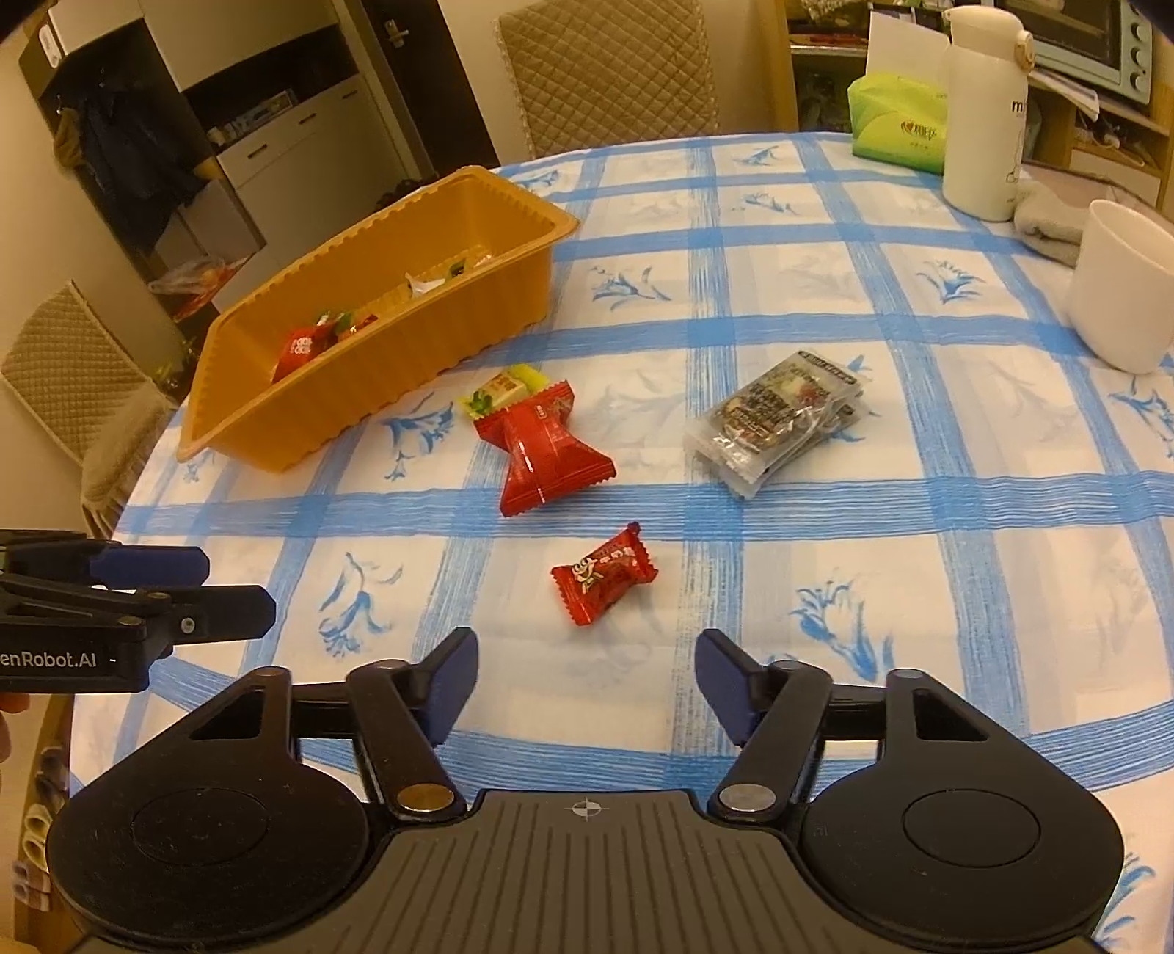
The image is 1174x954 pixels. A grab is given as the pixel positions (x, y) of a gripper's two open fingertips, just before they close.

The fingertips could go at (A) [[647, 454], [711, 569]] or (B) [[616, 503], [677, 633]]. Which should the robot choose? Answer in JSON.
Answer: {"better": "B", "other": "misses"}

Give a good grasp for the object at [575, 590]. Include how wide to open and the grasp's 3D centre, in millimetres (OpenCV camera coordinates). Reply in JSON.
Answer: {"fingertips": [[589, 540], [634, 625]], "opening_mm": 44, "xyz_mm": [10, 29, 217]}

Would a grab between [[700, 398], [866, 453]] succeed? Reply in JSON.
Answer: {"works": true}

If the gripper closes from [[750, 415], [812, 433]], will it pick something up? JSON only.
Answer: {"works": false, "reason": "too_narrow"}

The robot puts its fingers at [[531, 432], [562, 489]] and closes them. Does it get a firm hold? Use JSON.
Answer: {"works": false, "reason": "too_narrow"}

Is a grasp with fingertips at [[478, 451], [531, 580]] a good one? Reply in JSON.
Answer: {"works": false, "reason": "finger_hits_object"}

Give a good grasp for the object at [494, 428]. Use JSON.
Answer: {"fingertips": [[499, 475], [596, 432]]}

